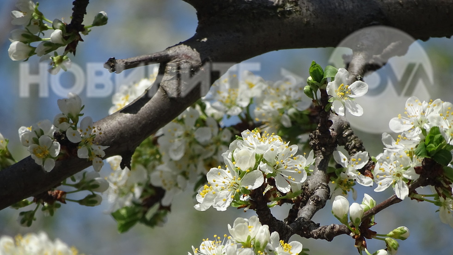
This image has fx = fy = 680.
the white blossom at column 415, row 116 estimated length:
2.8 centimetres.
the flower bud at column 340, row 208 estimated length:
1.4 centimetres.
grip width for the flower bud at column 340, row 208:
0.8 centimetres.
